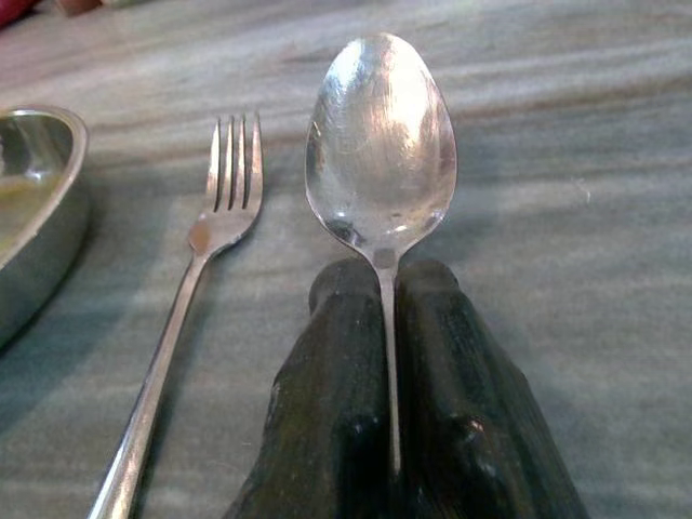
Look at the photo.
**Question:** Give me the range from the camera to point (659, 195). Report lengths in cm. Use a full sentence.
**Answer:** The camera depth at point (659, 195) is 10.5 cm.

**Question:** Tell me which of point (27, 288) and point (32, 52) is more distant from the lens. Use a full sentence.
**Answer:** Of point (27, 288) and point (32, 52), the more remote from the camera is point (32, 52).

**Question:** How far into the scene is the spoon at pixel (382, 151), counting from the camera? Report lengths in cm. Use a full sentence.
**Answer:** The distance between the lens and the spoon at pixel (382, 151) is 12.0 cm.

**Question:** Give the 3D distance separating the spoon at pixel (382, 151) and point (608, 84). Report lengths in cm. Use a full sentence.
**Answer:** A straight line from the spoon at pixel (382, 151) to point (608, 84) would be 7.7 cm long.

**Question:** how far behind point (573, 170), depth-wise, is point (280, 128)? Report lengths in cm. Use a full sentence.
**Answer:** With point (573, 170) set to zero depth, point (280, 128) sits at 5.1 cm.

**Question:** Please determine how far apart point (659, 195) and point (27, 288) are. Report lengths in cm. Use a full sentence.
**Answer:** Point (659, 195) and point (27, 288) sit about 16.9 cm from each other.

